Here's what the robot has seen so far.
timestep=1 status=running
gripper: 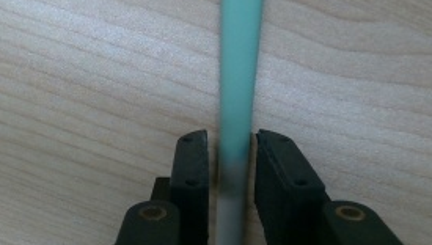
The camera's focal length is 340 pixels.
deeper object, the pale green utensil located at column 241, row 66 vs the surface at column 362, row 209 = The pale green utensil located at column 241, row 66
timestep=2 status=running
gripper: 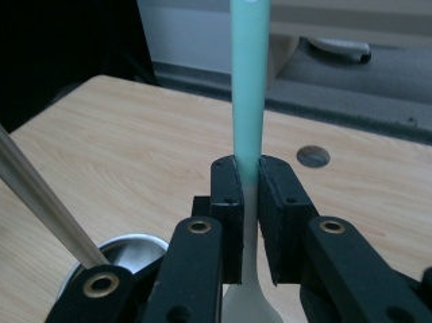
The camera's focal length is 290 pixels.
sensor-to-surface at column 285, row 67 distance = 71.5 inches
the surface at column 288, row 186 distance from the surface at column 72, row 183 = 17.8 inches
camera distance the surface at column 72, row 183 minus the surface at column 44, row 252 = 3.2 inches
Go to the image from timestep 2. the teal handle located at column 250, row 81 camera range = 3.3 inches
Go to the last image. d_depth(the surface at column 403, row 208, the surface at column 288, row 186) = 11.1 inches
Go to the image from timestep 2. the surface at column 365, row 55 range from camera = 68.1 inches
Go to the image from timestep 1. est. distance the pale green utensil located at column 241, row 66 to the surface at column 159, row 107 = 1.2 inches
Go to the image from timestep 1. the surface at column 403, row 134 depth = 4.5 inches
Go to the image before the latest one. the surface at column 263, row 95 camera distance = 4.5 inches
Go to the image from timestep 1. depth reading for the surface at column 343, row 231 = 2.5 inches
